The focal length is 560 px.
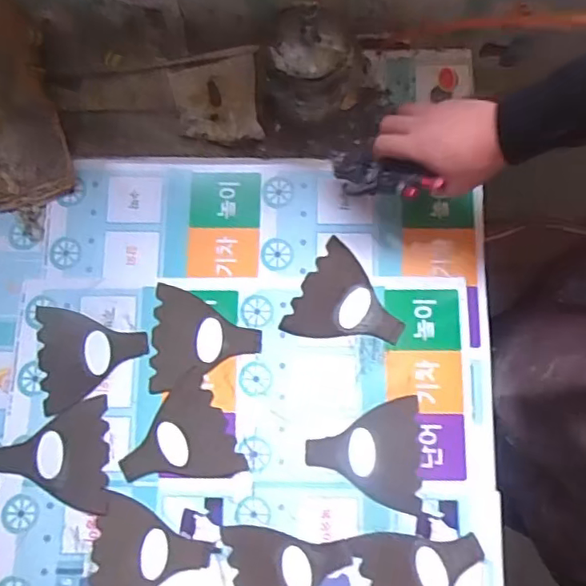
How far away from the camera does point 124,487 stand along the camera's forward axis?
613mm

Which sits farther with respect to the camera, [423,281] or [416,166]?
[423,281]

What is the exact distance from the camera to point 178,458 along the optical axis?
2.021 feet

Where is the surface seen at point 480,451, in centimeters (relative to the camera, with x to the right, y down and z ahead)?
(20.3, 17.1, 61.0)

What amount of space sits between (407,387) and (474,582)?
0.684 ft

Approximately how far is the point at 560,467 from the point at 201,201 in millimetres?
477

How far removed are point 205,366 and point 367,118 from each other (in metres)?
0.34

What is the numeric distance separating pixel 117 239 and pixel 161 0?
0.27 meters

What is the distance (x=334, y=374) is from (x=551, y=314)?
234 mm

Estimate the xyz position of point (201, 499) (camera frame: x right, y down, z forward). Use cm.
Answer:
(-9.9, 22.4, 60.9)

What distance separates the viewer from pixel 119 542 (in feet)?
1.98

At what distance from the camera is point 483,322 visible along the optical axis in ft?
2.07

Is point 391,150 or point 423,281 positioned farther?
point 423,281

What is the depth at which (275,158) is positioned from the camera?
2.198 ft

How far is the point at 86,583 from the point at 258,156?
0.51m

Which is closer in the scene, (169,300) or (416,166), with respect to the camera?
(416,166)

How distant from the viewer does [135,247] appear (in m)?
0.66

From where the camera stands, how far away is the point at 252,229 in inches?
26.13

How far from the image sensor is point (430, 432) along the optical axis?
614mm

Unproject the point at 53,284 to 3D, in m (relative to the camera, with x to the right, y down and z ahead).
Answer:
(-0.278, -0.010, 0.655)

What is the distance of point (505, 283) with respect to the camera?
3.337ft
